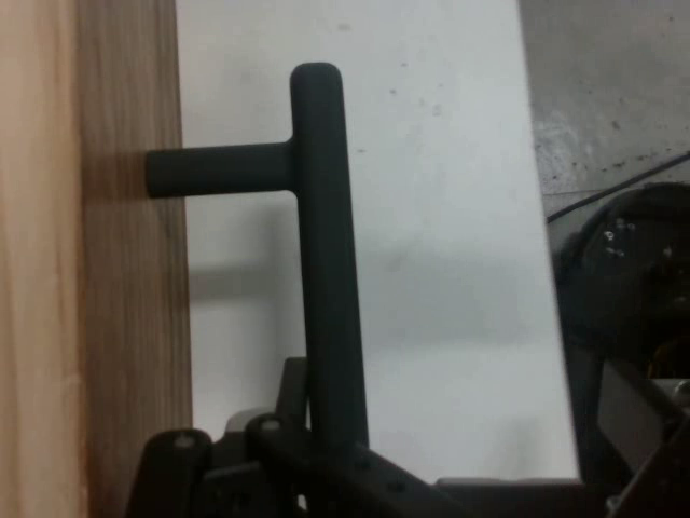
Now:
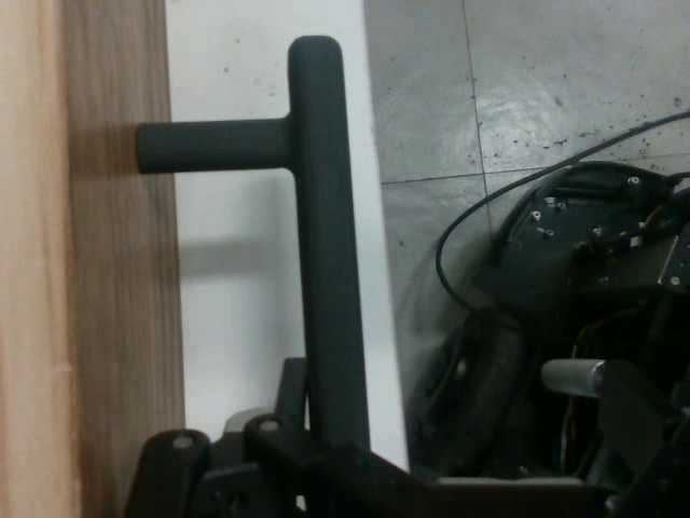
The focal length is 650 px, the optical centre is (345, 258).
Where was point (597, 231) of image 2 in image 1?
[667, 252]
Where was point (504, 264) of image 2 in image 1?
[575, 284]
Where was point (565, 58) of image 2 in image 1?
[621, 83]
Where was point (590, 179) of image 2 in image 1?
[659, 200]
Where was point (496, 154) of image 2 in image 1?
[555, 177]
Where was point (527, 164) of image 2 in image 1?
[586, 186]
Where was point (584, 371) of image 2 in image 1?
[665, 389]
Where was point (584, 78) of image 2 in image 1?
[641, 102]
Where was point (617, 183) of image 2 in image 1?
[683, 205]
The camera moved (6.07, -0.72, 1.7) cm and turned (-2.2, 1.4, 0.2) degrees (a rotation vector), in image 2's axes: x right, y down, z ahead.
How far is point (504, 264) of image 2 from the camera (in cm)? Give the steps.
In image 1: (575, 284)
Lens distortion: small
Corrected for the turn = (575, 284) rotated by (2.2, -1.4, -0.2) degrees = (557, 258)
Shift in x = 557 - 504 = 53 px
Pixels from centre = 557 - 345 = 212 px
Depth = (focal length × move right - pixels from centre × move ahead) / shift = (650 × 6.07 - 212 × 1.7) / 53 = (3945.5 - 360.4) / 53 = 3585.1 / 53 = 67.6 cm
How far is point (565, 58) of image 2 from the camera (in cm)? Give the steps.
In image 1: (621, 83)
Lens distortion: small
Corrected for the turn = (621, 83) rotated by (2.2, -1.4, -0.2) degrees = (605, 57)
Shift in x = 605 - 565 = 40 px
Pixels from centre = 605 - 345 = 260 px
Depth = (focal length × move right - pixels from centre × move ahead) / shift = (650 × 6.07 - 260 × 1.7) / 40 = (3945.5 - 442) / 40 = 3503.5 / 40 = 87.6 cm
